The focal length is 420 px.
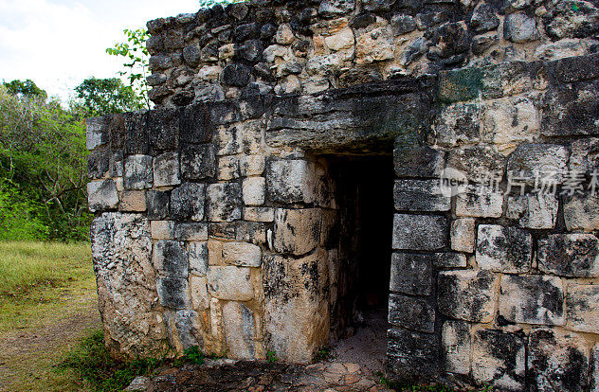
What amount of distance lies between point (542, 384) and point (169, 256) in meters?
2.81

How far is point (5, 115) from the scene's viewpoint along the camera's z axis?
535 inches

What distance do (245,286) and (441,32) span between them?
2.37m

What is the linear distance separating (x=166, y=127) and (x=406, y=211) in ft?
7.07

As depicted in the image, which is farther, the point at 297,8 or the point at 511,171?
the point at 297,8

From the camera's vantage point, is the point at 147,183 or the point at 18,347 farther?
the point at 18,347

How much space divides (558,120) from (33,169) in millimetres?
14877

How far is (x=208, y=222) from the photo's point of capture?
3463mm

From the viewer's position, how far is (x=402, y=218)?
2826mm

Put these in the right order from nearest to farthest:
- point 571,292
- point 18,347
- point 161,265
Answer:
1. point 571,292
2. point 161,265
3. point 18,347

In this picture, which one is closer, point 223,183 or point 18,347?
point 223,183

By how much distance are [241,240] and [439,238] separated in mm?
1493

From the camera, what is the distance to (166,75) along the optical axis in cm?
384

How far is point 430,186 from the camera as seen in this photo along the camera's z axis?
9.06 ft

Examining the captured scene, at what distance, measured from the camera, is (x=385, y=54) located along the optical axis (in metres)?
3.08

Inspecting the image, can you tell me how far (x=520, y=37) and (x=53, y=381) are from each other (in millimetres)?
4740

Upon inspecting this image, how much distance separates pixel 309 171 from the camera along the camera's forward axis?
330 centimetres

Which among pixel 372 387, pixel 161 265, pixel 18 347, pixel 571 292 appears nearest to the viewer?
pixel 571 292

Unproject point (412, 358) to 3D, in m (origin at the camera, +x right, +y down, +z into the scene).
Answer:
(0.74, 1.07, 2.86)

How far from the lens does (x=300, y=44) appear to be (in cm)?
333

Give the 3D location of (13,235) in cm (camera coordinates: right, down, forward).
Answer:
(-786, 108, 1100)

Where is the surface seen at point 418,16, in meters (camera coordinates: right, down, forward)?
(0.84, -1.28, 2.98)

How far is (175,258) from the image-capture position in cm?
359
